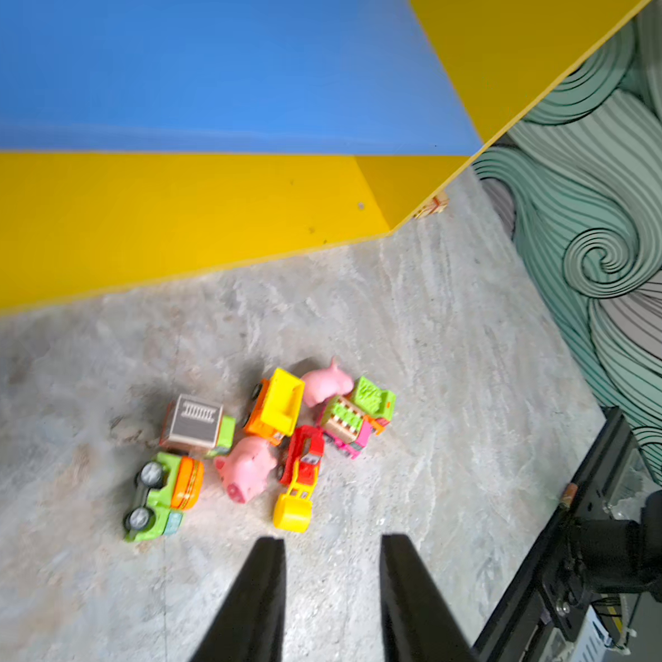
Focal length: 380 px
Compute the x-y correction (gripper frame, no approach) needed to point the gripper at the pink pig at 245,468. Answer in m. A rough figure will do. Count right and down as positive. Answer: (-0.06, 0.09)
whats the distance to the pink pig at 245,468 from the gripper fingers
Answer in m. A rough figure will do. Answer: 0.16
